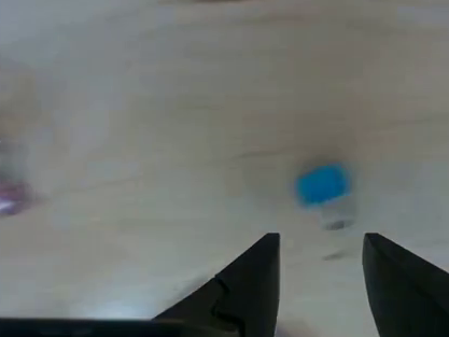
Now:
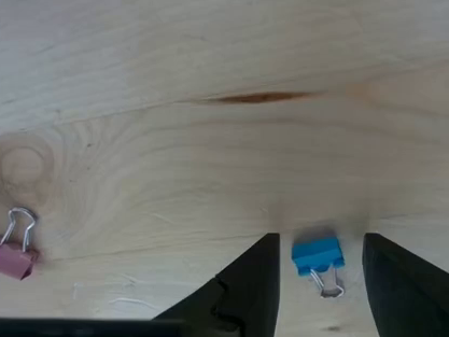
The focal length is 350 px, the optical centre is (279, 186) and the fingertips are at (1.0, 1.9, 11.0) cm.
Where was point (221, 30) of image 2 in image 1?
out of view
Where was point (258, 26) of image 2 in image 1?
out of view
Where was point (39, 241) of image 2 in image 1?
[22, 176]
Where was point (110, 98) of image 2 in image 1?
[85, 4]
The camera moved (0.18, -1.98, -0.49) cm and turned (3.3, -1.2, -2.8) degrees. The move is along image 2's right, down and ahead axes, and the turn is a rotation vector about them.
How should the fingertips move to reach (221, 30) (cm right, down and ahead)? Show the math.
Same point in image 1: out of view, so can't triangulate
Estimated depth ≈ 9.0 cm
Right of the camera = (x - centre x) · depth / focal length = (221 - 279) · 9.0 / 350 = -1.5 cm
Down from the camera = (y - centre y) · depth / focal length = (30 - 186) · 9.0 / 350 = -4.0 cm
From the fingertips = (right, down, depth) - fingertips = (-1.5, -4.0, 9.0) - (1.0, 1.9, 11.0) = (-2.5, -5.9, -2.0) cm
Between the fingers? no
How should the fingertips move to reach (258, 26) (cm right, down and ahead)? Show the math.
Same point in image 1: out of view, so can't triangulate
Estimated depth ≈ 9.0 cm
Right of the camera = (x - centre x) · depth / focal length = (258 - 279) · 9.0 / 350 = -0.5 cm
Down from the camera = (y - centre y) · depth / focal length = (26 - 186) · 9.0 / 350 = -4.1 cm
From the fingertips = (right, down, depth) - fingertips = (-0.5, -4.1, 9.0) - (1.0, 1.9, 11.0) = (-1.5, -6.0, -2.0) cm
Between the fingers? no
